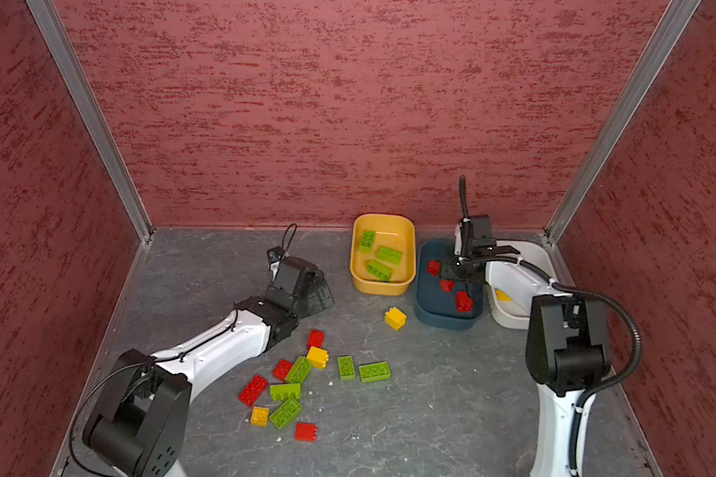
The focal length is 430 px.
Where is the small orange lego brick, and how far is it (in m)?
(259, 417), 0.883 m
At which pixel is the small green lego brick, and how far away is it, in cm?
(346, 366), 94.7 cm
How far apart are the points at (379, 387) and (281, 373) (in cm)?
21.6
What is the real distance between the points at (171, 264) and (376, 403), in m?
0.657
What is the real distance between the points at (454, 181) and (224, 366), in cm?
82.6
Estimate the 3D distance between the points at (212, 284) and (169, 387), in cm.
67.9
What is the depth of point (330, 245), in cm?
121.3
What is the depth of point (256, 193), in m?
1.173
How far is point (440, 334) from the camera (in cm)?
102.2
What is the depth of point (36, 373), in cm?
81.8
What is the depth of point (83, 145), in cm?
98.1
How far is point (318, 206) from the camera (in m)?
1.211
